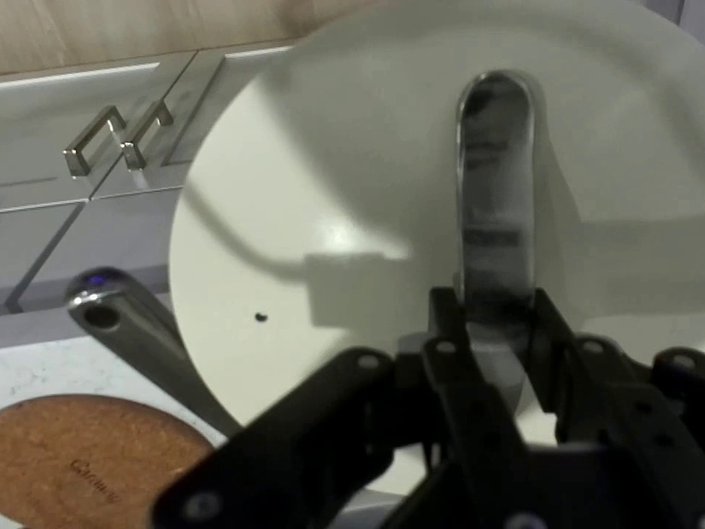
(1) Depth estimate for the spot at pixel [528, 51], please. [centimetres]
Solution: About 14.3 centimetres.
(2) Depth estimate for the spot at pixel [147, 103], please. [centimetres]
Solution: About 81.1 centimetres.
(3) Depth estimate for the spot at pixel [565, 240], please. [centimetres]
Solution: About 16.6 centimetres.
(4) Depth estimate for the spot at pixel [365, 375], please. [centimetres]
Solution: About 11.4 centimetres.
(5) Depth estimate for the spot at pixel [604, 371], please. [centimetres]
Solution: About 11.3 centimetres.
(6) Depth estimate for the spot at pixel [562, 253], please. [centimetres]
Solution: About 16.8 centimetres.
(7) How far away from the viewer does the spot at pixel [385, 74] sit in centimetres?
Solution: About 14.7 centimetres.
